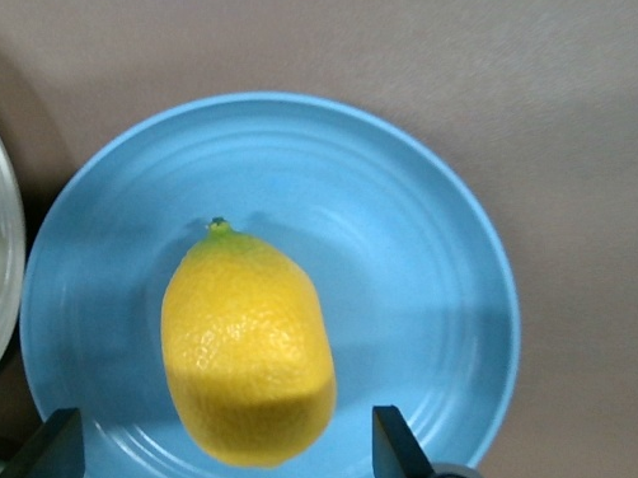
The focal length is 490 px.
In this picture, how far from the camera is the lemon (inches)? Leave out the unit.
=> 6.0
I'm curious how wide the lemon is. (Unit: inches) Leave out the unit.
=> 2.2
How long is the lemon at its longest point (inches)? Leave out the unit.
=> 3.5
